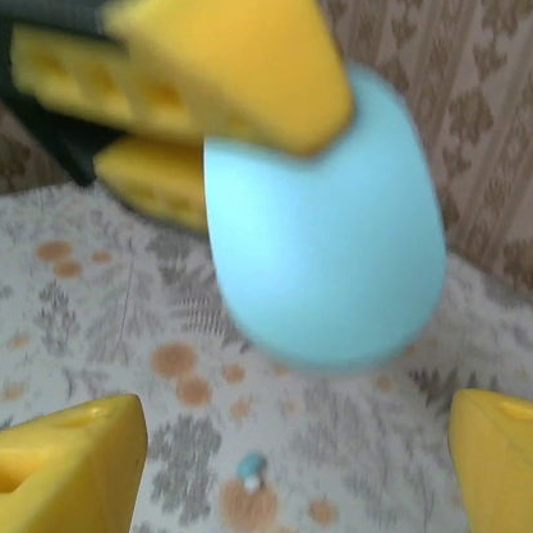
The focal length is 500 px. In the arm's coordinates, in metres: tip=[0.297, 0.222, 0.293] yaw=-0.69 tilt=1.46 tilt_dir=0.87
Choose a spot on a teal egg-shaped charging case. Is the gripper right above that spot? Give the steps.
Teal egg-shaped charging case: pixel (327, 242)
Spot straight below the gripper: (298, 416)
Error right in the picture: about 0.001 m
Error up in the picture: about 0.007 m
Picture right, in the arm's axes = (cos(yaw), sin(yaw)) = (cos(-0.69), sin(-0.69)) = (0.771, -0.637)
Picture up, in the arm's axes = (-sin(yaw), cos(yaw)) = (0.637, 0.771)
Move = error right * picture right + error up * picture up = 0.001 * (0.771, -0.637) + 0.007 * (0.637, 0.771) = (0.005, 0.005) m
New position = tip + move = (0.297, 0.222) + (0.005, 0.005) = (0.302, 0.227) m
Length of the move = sqrt(0.005^2 + 0.005^2) = 0.007 m
Lined up (within 0.02 m)? 0.007 < 0.02, so yes
